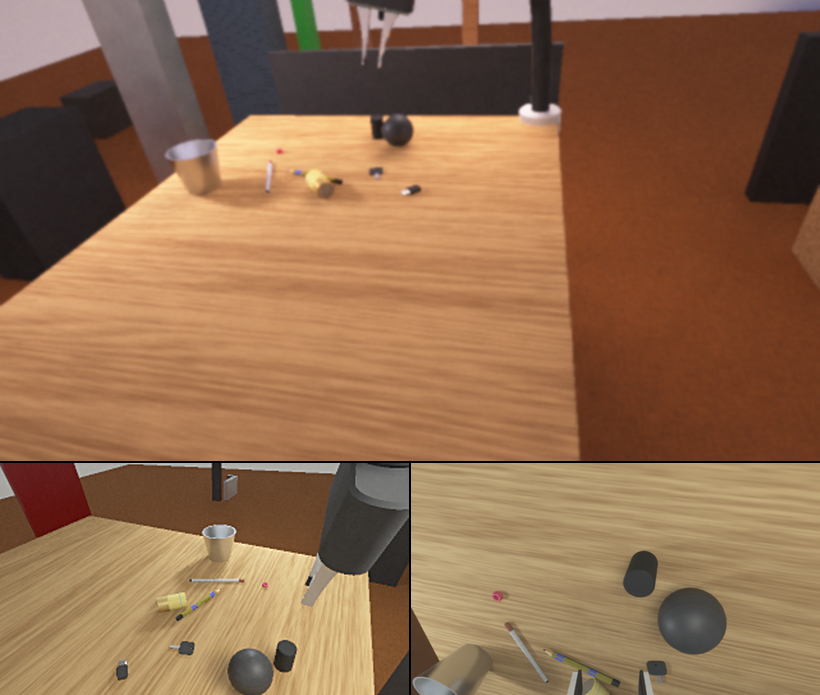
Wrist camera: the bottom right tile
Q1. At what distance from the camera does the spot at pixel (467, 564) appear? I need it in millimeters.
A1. 303 millimeters.

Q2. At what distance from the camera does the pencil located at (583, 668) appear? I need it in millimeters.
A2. 347 millimeters.

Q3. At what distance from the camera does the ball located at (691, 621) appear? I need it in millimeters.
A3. 194 millimeters.

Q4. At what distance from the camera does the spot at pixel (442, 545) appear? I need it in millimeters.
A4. 295 millimeters.

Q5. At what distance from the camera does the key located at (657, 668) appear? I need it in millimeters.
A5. 317 millimeters.

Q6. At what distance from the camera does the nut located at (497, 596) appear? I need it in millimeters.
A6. 310 millimeters.

